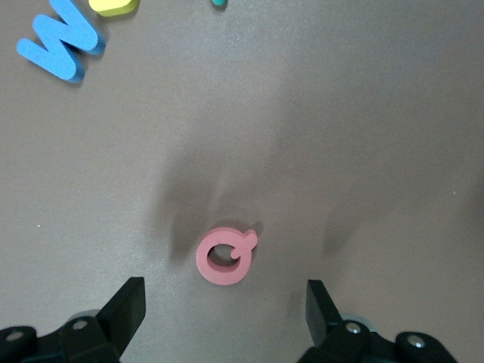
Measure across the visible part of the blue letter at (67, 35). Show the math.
True size: about 3.5 cm
Edges: (43, 68), (83, 15)
Size in the image = sqrt((83 - 43)^2 + (68 - 15)^2) = 66 px
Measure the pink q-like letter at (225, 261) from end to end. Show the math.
True size: about 3.4 cm
Edges: (223, 284), (228, 228)
Size in the image = sqrt((228 - 223)^2 + (284 - 228)^2) = 56 px
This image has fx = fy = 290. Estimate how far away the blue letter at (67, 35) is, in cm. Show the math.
Distance = focal length * true size / size in the image = 290 * 3.5 / 66 = 15.4 cm
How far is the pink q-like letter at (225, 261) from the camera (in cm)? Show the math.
Distance = focal length * true size / size in the image = 290 * 3.4 / 56 = 17.6 cm
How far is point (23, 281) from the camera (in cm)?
17.8
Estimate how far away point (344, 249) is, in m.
0.173
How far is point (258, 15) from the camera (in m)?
0.154
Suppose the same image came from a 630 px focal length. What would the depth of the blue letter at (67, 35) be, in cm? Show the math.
Distance = focal length * true size / size in the image = 630 * 3.5 / 66 = 33.4 cm
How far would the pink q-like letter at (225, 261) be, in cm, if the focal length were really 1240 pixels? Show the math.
Distance = focal length * true size / size in the image = 1240 * 3.4 / 56 = 75.3 cm
